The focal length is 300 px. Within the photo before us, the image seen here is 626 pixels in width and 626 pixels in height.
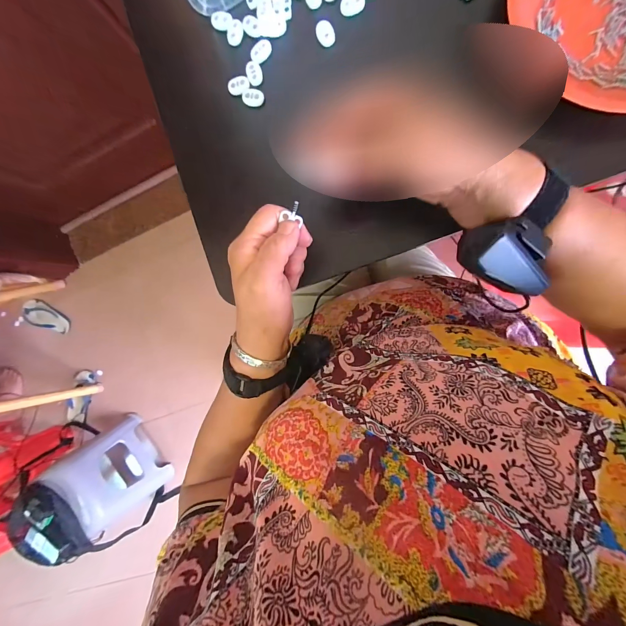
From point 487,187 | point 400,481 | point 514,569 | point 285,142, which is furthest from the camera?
point 285,142

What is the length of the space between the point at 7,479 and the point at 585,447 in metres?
1.66

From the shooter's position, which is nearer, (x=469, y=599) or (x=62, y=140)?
(x=469, y=599)

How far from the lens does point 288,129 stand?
0.23m

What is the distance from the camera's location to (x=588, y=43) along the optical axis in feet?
0.83

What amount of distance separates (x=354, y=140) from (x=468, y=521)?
9.52 inches

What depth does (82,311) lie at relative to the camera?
1.30 meters

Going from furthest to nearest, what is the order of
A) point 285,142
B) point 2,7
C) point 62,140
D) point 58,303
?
point 58,303
point 62,140
point 2,7
point 285,142

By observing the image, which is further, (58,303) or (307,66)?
(58,303)

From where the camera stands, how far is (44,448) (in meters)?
1.19

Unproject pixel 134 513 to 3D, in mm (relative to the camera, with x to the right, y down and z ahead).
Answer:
(-632, 708, 1052)

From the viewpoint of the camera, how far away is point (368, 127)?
212 millimetres

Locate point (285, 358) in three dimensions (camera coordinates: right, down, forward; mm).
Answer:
(-25, 42, 276)

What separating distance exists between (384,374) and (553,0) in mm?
351

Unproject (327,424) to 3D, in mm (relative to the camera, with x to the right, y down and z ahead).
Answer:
(10, 78, 210)

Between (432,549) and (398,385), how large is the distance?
0.307 ft

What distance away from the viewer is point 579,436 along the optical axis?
158 mm

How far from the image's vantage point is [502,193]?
0.20 m

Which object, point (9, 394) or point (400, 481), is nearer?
point (400, 481)

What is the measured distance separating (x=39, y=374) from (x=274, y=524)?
174.8cm

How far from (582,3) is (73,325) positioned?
1670 mm

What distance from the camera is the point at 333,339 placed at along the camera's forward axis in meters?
0.35

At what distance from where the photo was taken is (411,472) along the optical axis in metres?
0.17
